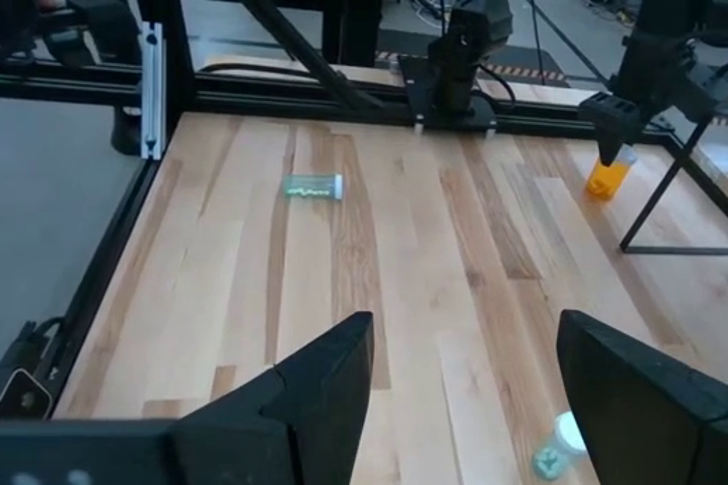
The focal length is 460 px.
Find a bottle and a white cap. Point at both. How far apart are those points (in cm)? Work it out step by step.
Bottle: at (608, 175), depth ≈ 57.6 cm
White cap: at (564, 438), depth ≈ 29.1 cm
Offset across the image ≈ 25.9 cm
Depth offset = 57.6 - 29.1 = 28.5 cm
Total distance = √(offset across the image² + depth offset²) = √(25.9² + 28.5²) = 38.5 cm
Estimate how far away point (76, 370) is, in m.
0.328
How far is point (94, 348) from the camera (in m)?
0.342
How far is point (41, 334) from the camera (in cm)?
31.3
